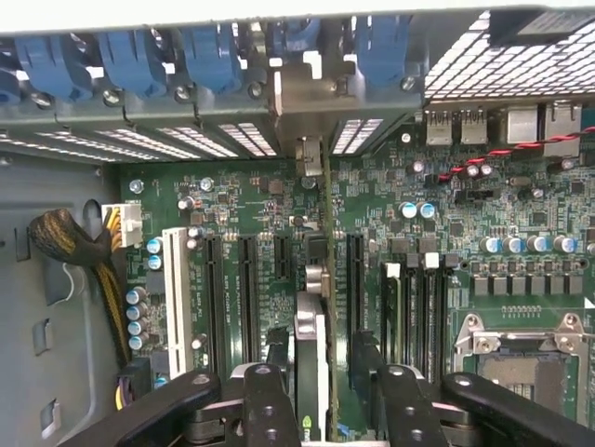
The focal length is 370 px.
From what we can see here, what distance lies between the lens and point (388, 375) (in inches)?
4.03

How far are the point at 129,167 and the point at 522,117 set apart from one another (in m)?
0.210

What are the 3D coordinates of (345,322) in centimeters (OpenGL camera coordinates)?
(2.8, -5.4, -21.1)

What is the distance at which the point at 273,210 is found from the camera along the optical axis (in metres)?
0.210

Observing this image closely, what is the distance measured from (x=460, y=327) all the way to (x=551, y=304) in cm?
5.3

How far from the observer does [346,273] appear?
0.688 feet

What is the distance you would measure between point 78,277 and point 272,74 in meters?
0.139

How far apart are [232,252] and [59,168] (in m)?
0.096

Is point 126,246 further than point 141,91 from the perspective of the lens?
Yes

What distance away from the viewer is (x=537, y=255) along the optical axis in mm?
205

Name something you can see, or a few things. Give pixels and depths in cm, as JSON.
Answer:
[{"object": "gpu", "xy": [312, 327], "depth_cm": 14.1}]

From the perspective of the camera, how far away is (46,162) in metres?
0.164

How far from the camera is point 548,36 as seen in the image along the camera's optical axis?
76 millimetres

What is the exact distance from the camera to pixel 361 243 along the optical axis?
199 millimetres

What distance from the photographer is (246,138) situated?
0.141 m

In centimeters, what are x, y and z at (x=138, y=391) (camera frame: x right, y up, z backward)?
(-8.9, -9.2, -20.4)

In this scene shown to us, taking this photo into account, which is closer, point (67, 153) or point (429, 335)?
point (67, 153)
